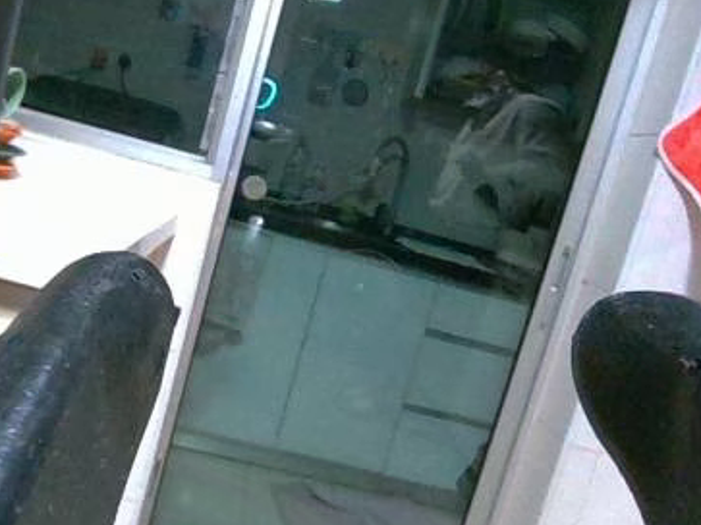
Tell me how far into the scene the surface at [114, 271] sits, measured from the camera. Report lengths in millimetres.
92 mm.
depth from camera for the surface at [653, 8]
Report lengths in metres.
1.211 m.
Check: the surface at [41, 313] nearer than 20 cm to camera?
Yes.
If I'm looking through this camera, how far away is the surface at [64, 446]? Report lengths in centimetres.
6.7 cm.
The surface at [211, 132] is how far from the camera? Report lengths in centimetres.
110.2 cm.
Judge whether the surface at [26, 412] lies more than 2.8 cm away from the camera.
Yes.
